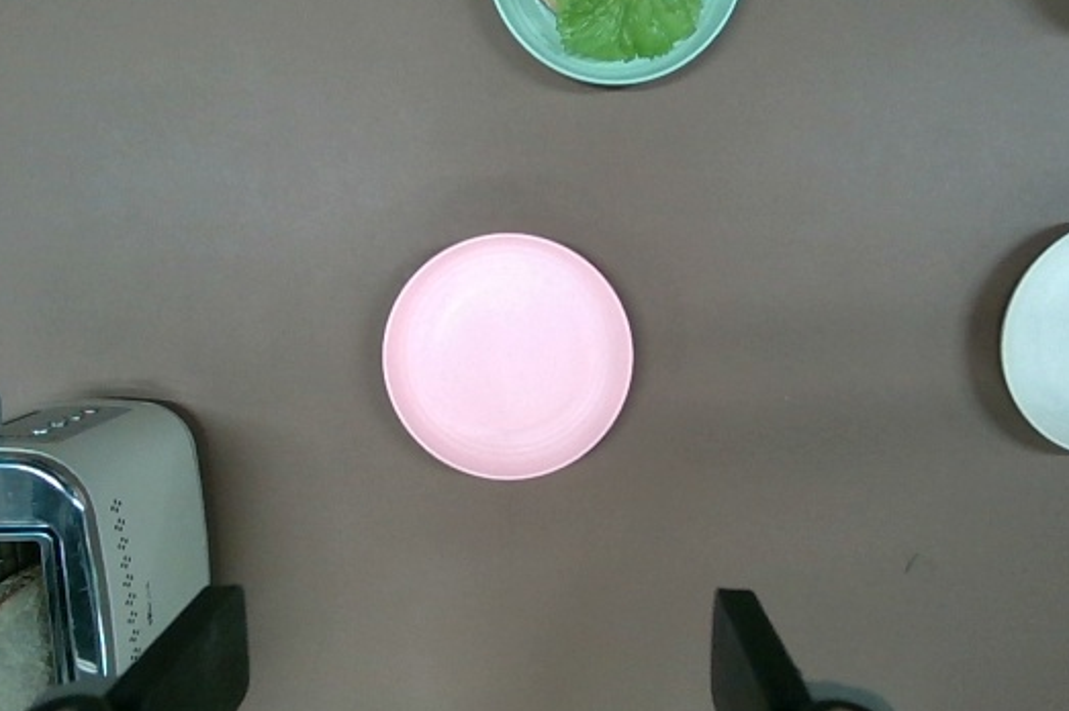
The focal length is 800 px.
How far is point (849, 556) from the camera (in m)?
0.68
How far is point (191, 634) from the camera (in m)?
0.13
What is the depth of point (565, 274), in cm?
63.6
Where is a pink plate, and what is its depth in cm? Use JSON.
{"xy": [507, 354], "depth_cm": 65.2}
